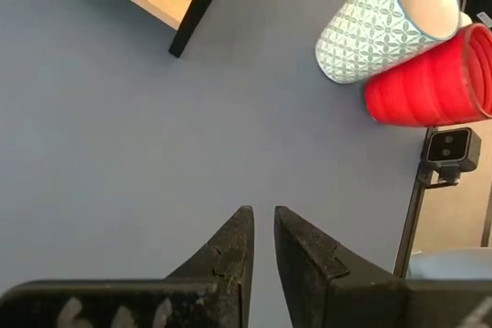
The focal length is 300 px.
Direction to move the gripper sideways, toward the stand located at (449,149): right.
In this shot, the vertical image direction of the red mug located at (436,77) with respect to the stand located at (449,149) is up.
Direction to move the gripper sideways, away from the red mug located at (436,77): left.
